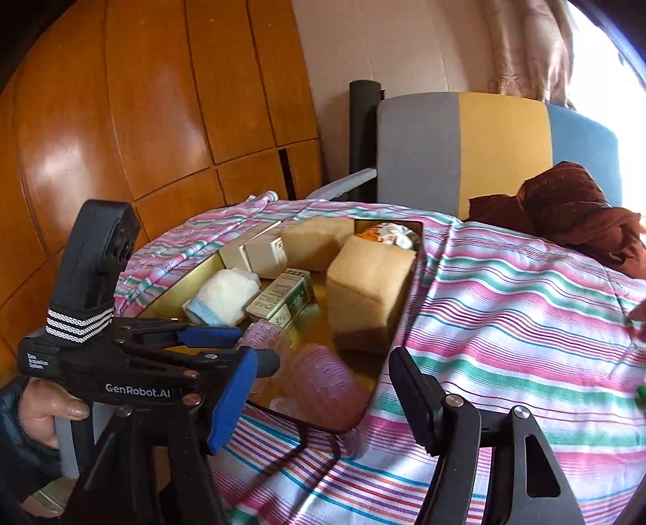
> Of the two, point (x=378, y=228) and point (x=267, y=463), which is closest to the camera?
point (x=267, y=463)
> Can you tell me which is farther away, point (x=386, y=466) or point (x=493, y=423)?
point (x=386, y=466)
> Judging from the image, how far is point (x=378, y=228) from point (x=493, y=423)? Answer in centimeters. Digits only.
21.6
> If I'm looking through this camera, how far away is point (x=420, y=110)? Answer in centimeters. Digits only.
76.7
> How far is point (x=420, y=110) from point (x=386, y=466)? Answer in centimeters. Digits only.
110.2
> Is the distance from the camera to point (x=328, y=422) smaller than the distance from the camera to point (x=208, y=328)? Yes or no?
yes
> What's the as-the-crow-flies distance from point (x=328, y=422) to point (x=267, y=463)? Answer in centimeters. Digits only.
6.2
